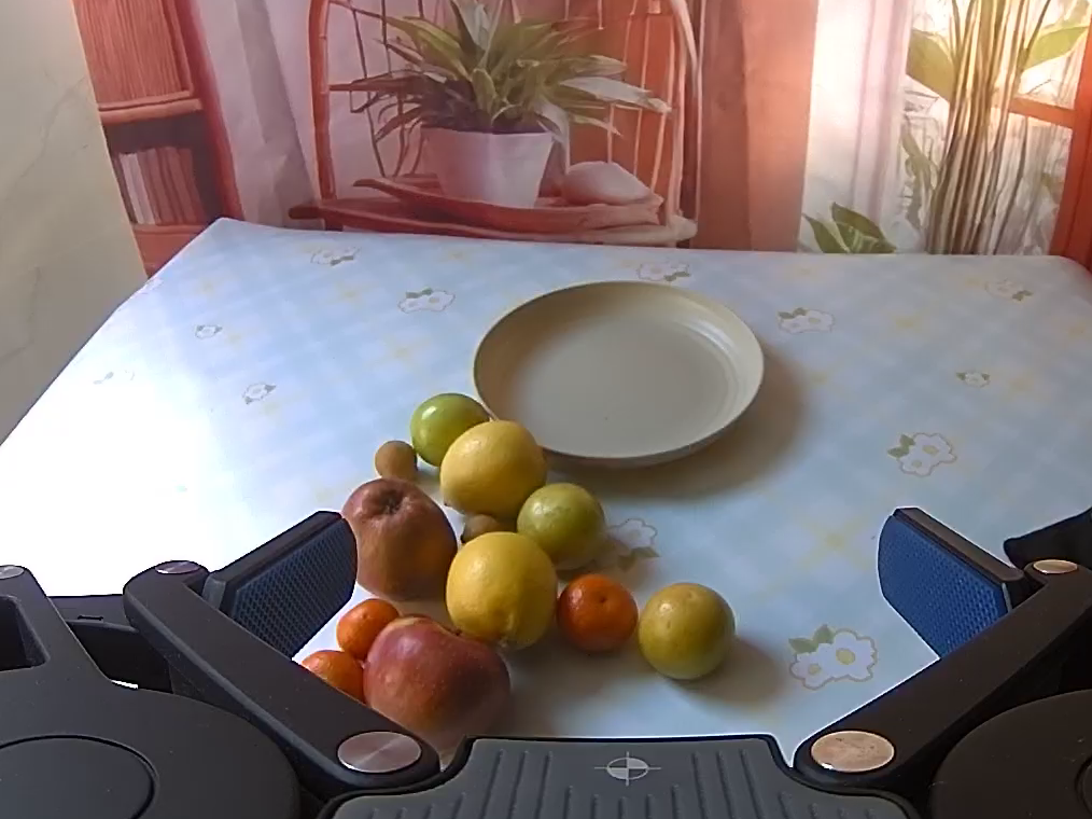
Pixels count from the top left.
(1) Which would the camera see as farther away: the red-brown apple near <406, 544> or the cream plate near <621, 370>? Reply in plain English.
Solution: I think the cream plate.
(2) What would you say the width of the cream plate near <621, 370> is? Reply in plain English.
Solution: Looks like 192 millimetres.
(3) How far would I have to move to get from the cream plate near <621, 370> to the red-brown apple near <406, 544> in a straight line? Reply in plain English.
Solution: It comes to 225 millimetres.
